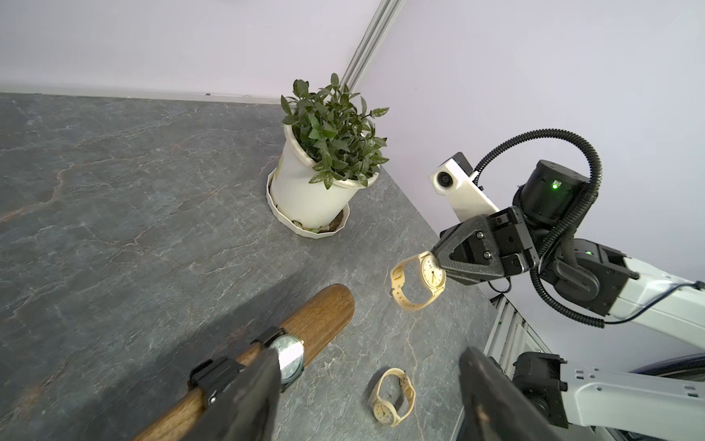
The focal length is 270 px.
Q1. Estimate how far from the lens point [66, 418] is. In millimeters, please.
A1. Around 245 mm

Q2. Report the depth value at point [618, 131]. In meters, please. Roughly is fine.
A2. Around 0.50 m

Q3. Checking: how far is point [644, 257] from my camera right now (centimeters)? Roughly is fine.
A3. Around 53 cm

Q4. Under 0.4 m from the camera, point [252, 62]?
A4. No

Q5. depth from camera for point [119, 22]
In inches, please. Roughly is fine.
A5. Around 16 in

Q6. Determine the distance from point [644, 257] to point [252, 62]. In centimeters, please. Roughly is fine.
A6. Around 91 cm

